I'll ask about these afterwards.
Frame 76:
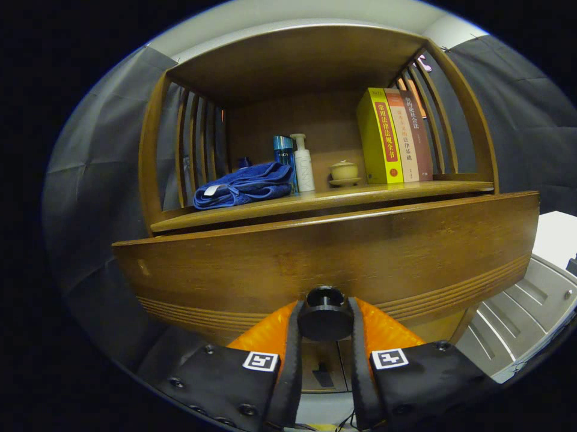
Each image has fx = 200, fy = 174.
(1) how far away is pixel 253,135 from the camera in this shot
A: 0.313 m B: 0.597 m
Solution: B
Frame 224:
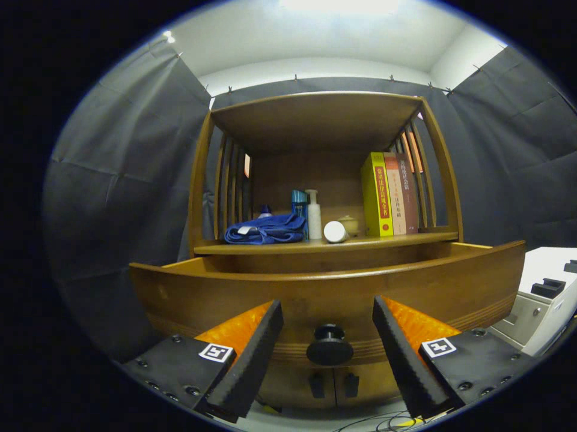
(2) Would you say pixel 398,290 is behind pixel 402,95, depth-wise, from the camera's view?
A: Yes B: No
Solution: B
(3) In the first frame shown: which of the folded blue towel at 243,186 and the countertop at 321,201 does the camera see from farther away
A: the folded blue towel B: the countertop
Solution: A
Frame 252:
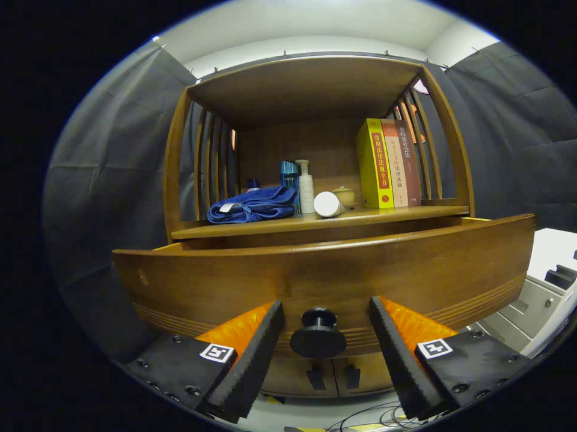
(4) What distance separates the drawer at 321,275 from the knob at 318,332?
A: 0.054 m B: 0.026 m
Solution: A
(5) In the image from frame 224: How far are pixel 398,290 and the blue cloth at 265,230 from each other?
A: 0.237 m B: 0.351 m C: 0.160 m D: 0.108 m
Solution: B
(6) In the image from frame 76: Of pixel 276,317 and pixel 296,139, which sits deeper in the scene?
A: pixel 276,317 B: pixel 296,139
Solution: B
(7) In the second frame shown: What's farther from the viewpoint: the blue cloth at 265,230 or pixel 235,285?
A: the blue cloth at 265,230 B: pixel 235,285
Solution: A
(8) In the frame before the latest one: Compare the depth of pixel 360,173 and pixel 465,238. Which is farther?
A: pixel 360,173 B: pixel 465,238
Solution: B
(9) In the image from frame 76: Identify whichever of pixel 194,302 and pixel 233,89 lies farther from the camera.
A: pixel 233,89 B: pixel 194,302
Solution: A
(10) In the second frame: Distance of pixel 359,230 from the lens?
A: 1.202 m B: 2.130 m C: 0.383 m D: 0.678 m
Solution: D
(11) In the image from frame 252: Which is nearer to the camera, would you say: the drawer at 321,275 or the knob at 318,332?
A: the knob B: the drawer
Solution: A
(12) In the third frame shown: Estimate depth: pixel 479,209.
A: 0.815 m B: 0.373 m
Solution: A
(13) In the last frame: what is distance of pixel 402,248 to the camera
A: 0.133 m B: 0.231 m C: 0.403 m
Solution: A
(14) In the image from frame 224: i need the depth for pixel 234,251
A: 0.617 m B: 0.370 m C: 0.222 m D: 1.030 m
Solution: B
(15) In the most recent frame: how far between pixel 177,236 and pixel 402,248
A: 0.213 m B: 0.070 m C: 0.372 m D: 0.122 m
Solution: C
